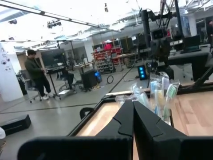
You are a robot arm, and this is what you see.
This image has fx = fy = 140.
* **additional distance the spot at column 112, row 99 beyond the spot at column 97, row 149:** 811 mm
* **the spot at column 193, row 63 minus the spot at column 126, row 128 depth:** 860 mm
* **the spot at column 188, row 46 to the spot at column 155, row 31 dist:** 683 mm
* **sensor-to-spot at column 24, row 153 distance:** 38 mm
